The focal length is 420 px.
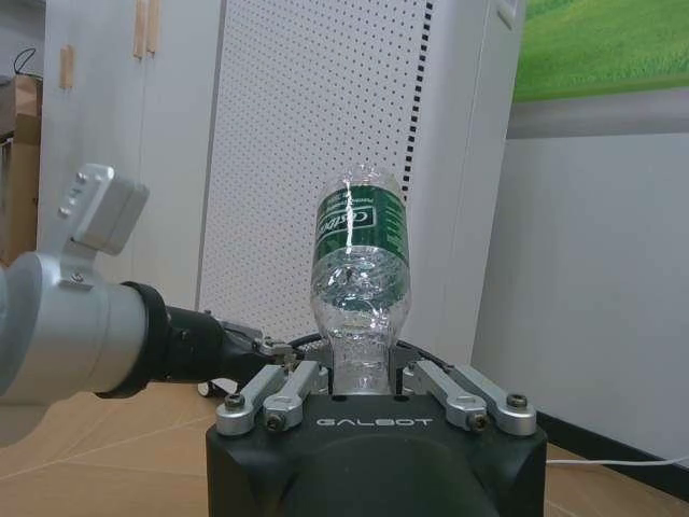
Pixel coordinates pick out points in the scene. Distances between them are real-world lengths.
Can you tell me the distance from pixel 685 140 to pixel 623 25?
0.274 metres

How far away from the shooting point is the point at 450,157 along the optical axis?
2.073 feet

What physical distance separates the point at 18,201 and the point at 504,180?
87.87 inches

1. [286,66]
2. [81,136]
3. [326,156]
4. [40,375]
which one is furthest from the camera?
[81,136]

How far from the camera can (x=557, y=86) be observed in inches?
37.04

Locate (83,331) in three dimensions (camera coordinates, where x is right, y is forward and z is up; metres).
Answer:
(-0.126, 0.206, -0.035)

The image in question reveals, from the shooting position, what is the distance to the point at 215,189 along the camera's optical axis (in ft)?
3.029

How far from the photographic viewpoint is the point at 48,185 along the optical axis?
1.908 m

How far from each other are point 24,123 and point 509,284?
7.510 feet

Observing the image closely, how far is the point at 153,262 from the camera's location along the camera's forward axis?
47.14 inches

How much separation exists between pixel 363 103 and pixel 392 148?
94 millimetres

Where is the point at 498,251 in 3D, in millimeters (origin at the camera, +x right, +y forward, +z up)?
(395, 1034, 23)

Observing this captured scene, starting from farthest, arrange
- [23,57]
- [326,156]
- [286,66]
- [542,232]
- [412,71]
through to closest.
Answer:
[23,57], [542,232], [286,66], [326,156], [412,71]

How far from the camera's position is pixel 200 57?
40.36 inches

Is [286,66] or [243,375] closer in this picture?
[243,375]

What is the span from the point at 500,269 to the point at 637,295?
0.286m

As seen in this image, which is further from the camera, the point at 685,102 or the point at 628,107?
the point at 628,107

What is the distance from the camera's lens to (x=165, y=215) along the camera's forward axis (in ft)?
3.760

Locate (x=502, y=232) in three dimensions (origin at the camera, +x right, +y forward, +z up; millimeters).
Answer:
(400, 1027, 71)

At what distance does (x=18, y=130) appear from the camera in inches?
78.97

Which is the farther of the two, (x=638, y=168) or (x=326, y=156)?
(x=638, y=168)

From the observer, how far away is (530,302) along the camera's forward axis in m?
0.984

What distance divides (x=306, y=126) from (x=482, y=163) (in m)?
0.310
